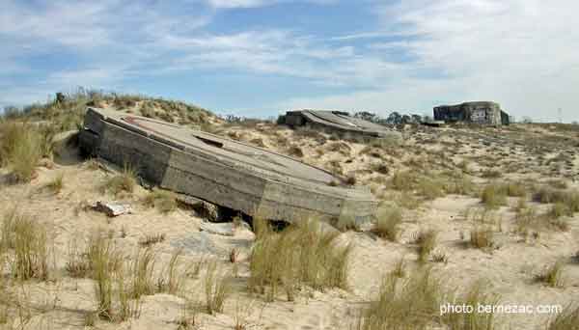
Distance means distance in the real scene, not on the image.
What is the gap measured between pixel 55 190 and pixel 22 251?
10.3ft

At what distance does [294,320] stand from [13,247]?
2.55 meters

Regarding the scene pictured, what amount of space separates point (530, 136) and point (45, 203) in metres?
24.4

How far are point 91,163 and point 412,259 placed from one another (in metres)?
4.82

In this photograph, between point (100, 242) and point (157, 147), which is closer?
point (100, 242)

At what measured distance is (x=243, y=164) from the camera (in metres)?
6.84

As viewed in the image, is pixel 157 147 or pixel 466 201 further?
pixel 466 201

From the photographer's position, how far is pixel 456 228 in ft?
26.5

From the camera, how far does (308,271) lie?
15.3 feet

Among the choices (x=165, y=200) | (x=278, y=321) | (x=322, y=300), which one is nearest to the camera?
(x=278, y=321)

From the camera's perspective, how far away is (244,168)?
656cm

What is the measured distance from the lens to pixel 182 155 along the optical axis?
656 cm

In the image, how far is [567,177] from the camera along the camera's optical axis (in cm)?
1422

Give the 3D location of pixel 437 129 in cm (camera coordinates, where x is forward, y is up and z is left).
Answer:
(2427, 176, -741)

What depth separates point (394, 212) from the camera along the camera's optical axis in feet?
25.2

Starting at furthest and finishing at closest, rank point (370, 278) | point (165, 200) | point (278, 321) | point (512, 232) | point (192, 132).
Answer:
point (192, 132)
point (512, 232)
point (165, 200)
point (370, 278)
point (278, 321)

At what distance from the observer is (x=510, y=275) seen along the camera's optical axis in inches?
230

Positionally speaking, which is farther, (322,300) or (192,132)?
(192,132)

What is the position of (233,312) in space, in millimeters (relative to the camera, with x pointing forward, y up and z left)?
(3676, -1115, 428)

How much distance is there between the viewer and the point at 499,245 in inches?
275

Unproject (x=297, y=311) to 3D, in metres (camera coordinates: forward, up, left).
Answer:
(3.94, -1.19, -0.07)

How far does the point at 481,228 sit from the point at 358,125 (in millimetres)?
10752

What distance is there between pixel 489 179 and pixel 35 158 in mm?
11726
